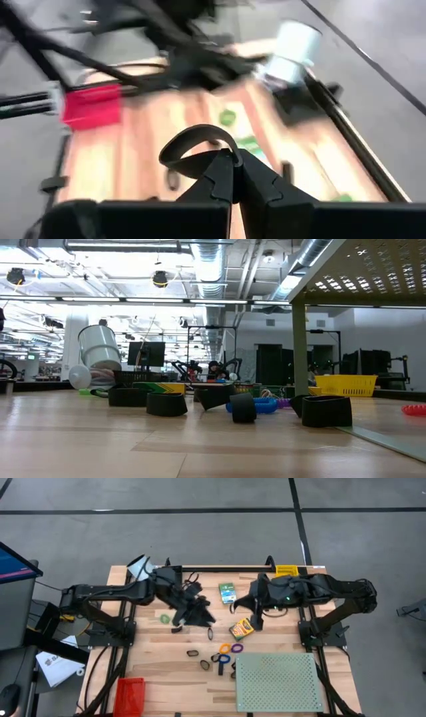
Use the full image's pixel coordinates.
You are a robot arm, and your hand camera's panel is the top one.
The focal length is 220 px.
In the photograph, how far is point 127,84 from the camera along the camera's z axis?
67.3cm

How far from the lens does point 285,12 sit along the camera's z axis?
2679mm

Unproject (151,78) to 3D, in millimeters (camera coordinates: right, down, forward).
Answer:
(-200, -138, 709)

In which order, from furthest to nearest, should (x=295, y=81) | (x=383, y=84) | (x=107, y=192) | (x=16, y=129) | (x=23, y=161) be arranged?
1. (x=383, y=84)
2. (x=16, y=129)
3. (x=23, y=161)
4. (x=295, y=81)
5. (x=107, y=192)

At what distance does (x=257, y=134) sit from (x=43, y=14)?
346.5 centimetres

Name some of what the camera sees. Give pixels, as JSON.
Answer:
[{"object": "black clip", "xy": [193, 147]}]

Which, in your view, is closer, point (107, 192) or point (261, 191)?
point (261, 191)

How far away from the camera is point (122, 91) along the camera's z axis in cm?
67.7

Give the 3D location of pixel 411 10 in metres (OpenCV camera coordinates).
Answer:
(2.408, -1.338, 2.609)

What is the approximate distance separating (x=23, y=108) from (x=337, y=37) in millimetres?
2695

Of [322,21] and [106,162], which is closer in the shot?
[106,162]

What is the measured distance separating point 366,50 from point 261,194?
2712 millimetres

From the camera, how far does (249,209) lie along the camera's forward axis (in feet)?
0.249

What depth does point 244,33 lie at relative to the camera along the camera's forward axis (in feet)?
7.935

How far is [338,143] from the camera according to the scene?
55.8 cm

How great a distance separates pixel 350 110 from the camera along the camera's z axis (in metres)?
1.693

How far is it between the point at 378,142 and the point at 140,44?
7.739 feet

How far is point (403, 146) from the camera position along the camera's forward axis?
1.479 m
